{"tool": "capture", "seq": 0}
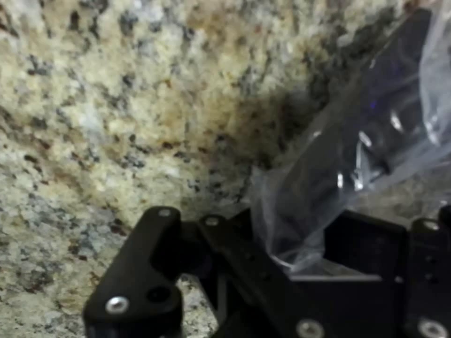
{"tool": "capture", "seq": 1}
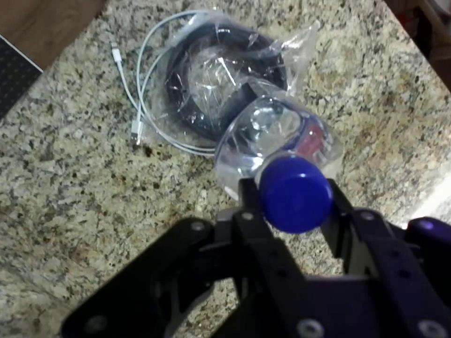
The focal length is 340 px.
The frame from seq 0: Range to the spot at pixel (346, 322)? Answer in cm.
8.2
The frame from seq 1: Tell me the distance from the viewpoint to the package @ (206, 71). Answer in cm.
38.6
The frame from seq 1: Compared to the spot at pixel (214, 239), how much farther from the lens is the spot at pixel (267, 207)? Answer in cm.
2.3
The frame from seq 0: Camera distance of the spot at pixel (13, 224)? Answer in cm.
16.4
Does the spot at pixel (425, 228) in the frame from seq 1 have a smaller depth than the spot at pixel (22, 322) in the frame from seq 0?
yes
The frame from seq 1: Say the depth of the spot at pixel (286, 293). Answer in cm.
8.0
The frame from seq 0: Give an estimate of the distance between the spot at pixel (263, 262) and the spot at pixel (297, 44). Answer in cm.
7.7
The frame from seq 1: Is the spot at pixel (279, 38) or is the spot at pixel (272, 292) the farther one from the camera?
spot at pixel (279, 38)
